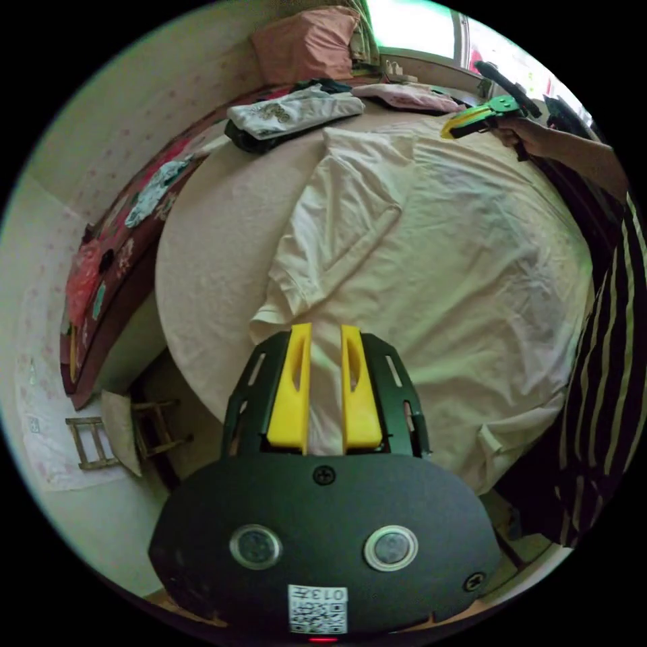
Q1. distance from camera to the spot at pixel x=473, y=280 in m? Tell me briefly.
A1. Roughly 0.169 m from the viewpoint.

Q2. How far from the camera would you say the spot at pixel x=253, y=205 is in m? Tell me briefly.
A2. Estimated at 0.240 m.

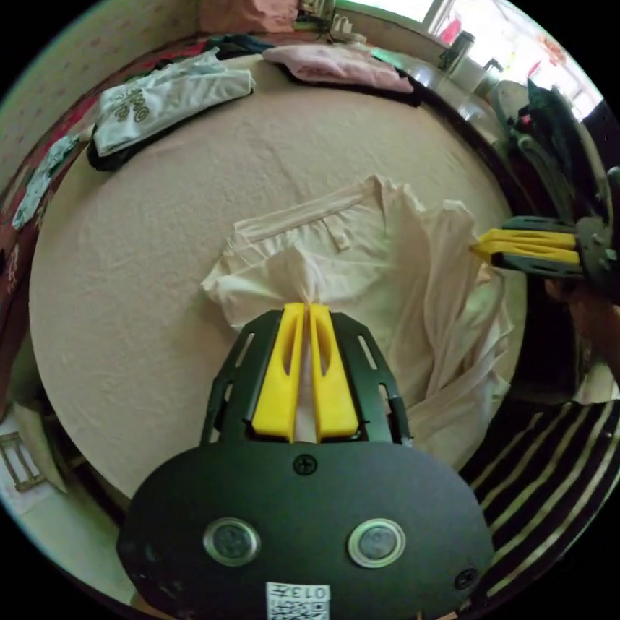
Q3. distance from camera to the spot at pixel x=220, y=219 in m? Tell me briefly.
A3. Roughly 0.192 m from the viewpoint.

Q4. How far from the camera would you say the spot at pixel x=227, y=168 is in m? Tell me briefly.
A4. Estimated at 0.201 m.

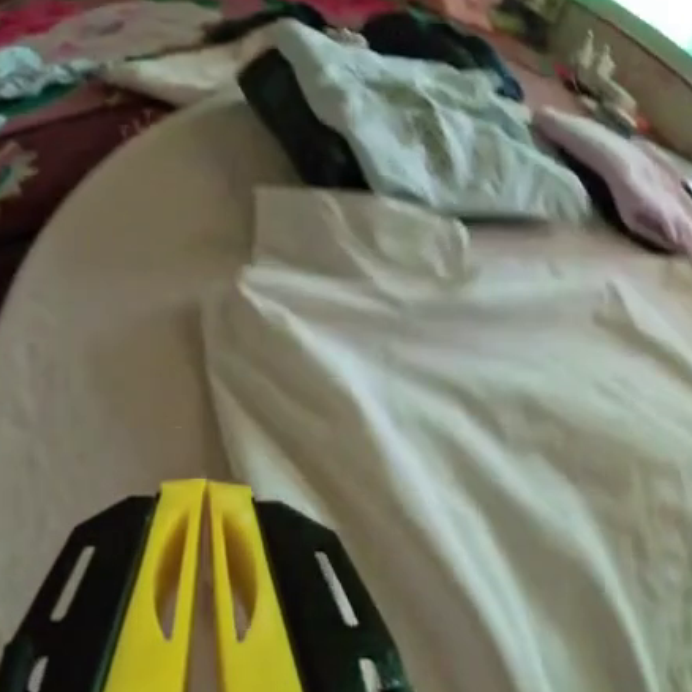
Q5. distance from camera to the spot at pixel x=215, y=462 in m? Tell me briefly.
A5. Roughly 0.227 m from the viewpoint.

Q6. How far from the camera would you say the spot at pixel x=22, y=466 is in m? Tell me briefly.
A6. Estimated at 0.193 m.

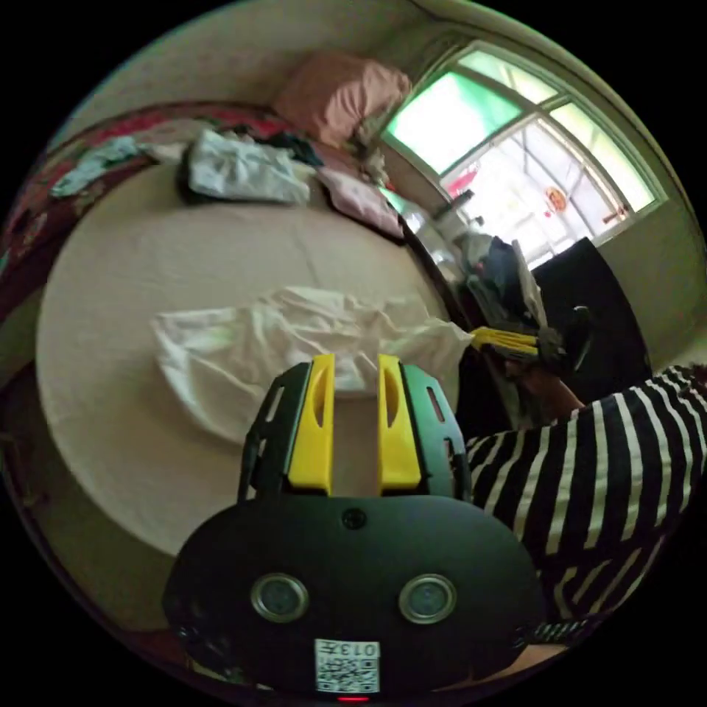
Q7. distance from camera to the spot at pixel x=415, y=194 in m? Tell me briefly.
A7. Roughly 1.083 m from the viewpoint.

Q8. How far from the camera would you say the spot at pixel x=304, y=458 is in m? Tell me briefly.
A8. Estimated at 0.067 m.

